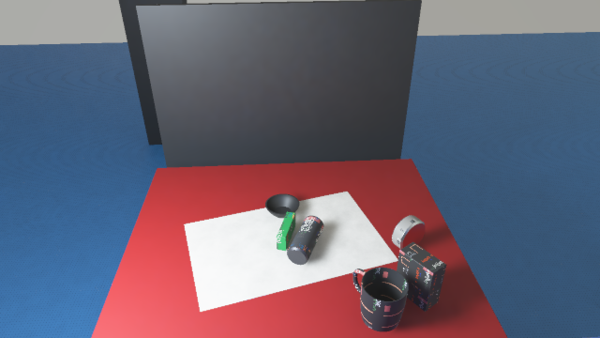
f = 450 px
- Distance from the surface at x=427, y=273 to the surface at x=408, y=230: 168 mm
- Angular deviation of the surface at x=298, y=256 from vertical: 1 degree
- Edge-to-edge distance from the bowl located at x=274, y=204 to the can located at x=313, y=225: 47 mm
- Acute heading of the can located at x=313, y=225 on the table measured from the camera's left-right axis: 71 degrees
